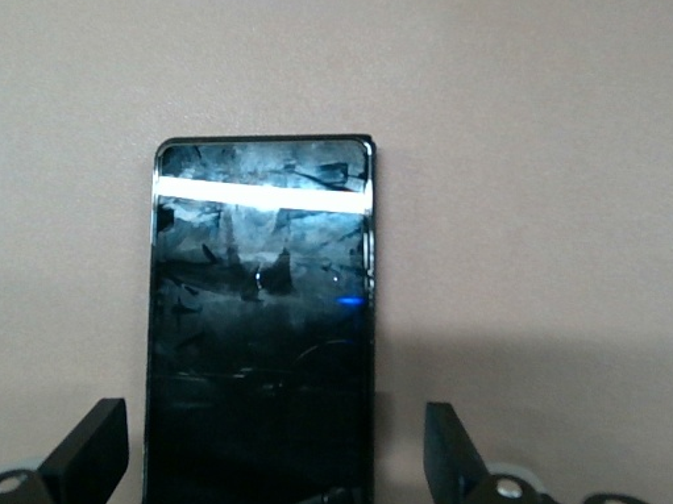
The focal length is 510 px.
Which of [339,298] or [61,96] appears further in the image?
[61,96]

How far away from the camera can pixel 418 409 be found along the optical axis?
0.168 metres

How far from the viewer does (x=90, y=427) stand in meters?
0.129

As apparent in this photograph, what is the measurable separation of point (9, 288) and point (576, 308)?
7.65 inches

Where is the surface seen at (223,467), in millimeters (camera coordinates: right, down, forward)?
(-35, 66, 157)

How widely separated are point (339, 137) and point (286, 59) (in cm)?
3.9

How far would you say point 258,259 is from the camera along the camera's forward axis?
0.159 m

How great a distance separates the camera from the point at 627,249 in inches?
6.57

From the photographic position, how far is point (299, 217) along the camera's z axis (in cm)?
15.9

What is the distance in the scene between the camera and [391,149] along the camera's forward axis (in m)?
0.171

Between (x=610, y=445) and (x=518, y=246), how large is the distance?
68 mm

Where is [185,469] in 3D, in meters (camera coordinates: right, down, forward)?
(-0.047, 0.067, 0.158)

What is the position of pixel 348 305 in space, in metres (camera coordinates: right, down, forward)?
(0.003, 0.016, 0.157)

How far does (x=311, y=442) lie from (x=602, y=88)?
0.147 m

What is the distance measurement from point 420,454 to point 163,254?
105 millimetres

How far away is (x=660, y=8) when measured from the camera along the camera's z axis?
0.551ft

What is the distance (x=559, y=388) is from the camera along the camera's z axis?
0.548 ft

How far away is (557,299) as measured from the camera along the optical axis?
168mm

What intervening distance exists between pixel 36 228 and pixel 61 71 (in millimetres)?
58
